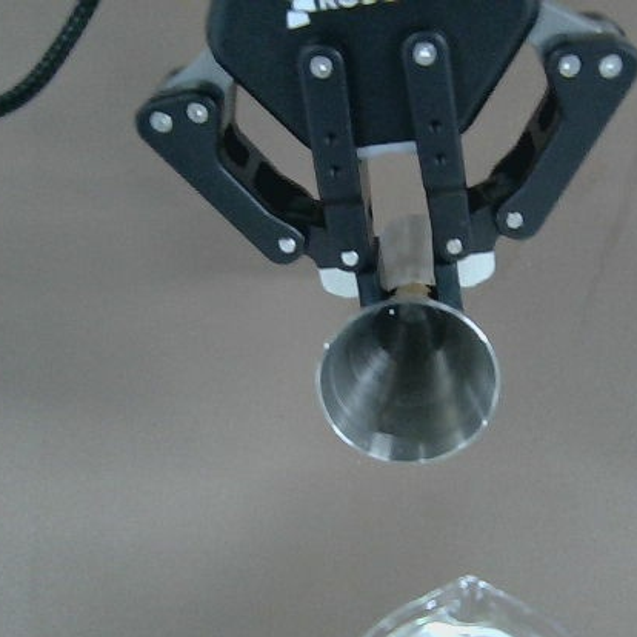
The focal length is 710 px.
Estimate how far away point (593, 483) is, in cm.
37.1
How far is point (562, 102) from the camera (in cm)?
17.5
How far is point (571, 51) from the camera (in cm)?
16.7
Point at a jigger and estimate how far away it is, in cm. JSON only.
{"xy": [406, 385], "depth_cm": 22.2}
